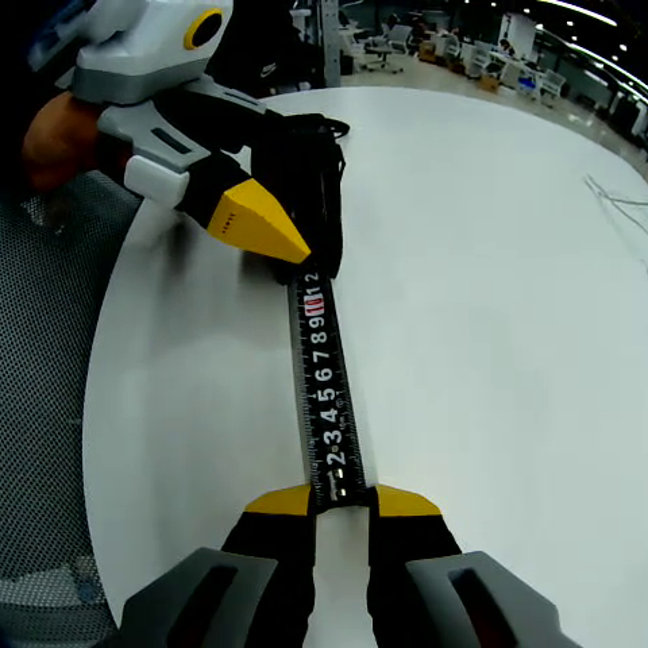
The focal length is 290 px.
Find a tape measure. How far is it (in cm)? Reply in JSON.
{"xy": [327, 415], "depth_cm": 11.8}
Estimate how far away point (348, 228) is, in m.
0.188
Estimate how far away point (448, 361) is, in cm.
14.8
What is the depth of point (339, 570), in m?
0.107
